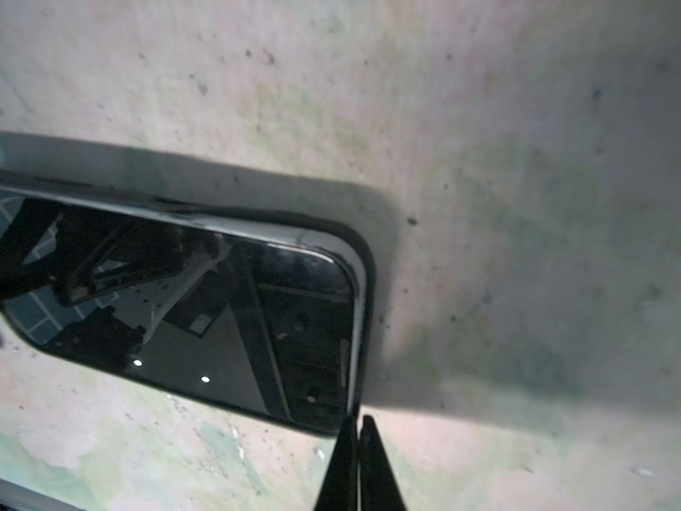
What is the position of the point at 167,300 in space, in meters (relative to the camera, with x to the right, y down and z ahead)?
(-0.060, 0.015, 0.103)

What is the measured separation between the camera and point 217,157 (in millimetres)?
86

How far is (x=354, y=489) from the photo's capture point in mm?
68

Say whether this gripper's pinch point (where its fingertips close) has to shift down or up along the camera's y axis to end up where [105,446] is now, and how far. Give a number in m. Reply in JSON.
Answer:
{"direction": "down", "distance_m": 0.046}

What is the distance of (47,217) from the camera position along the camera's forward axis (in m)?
0.102

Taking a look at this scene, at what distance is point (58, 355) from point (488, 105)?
0.601 feet

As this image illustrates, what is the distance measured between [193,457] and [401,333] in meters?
0.131

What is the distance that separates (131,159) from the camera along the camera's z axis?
95mm

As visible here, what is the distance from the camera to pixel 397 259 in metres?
0.081

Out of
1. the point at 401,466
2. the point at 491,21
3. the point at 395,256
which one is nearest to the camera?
the point at 491,21

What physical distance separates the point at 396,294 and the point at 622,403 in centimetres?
7.1

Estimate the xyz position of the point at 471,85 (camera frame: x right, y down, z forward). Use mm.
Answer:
(29, -35, 64)

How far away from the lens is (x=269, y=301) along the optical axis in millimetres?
90

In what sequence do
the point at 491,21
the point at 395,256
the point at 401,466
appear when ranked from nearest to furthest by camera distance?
the point at 491,21, the point at 395,256, the point at 401,466

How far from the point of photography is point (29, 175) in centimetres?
10.7

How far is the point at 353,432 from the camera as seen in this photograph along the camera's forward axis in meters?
0.084

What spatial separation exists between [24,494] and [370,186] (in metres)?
0.348

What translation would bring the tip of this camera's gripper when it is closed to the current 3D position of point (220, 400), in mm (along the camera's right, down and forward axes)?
(-52, 0, 24)

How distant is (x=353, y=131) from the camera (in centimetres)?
7.4

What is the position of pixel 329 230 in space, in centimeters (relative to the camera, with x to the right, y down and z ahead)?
(-0.3, -0.6, 8.1)

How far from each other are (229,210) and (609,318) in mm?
108

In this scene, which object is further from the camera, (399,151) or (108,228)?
(108,228)

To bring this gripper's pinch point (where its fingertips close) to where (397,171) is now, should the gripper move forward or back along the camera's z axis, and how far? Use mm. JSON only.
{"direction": "back", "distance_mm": 18}

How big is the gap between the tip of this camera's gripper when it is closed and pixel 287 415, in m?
0.029

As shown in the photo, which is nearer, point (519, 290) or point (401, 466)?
point (519, 290)

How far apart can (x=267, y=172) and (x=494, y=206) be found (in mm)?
61
